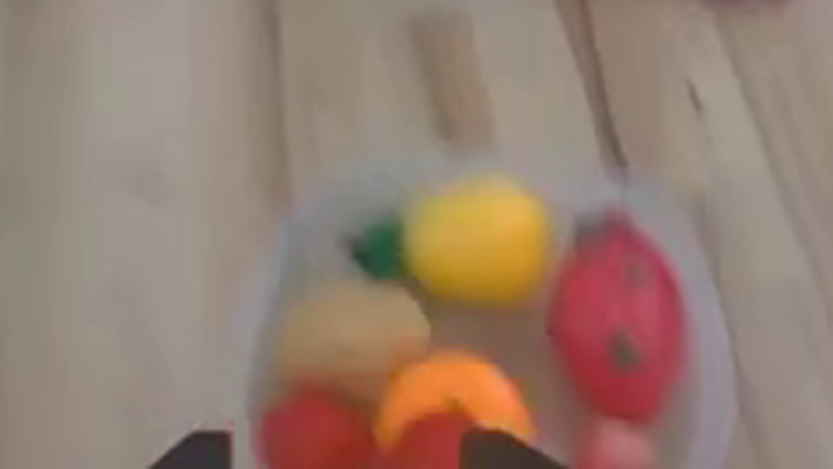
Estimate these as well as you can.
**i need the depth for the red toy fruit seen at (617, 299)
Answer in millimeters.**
401 millimeters

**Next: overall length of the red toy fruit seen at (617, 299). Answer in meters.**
0.073 meters

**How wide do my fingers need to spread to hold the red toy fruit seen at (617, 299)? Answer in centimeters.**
4.6 centimeters

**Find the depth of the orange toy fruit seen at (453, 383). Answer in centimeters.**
38.7 centimeters

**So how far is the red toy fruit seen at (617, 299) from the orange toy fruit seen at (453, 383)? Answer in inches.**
2.7 inches

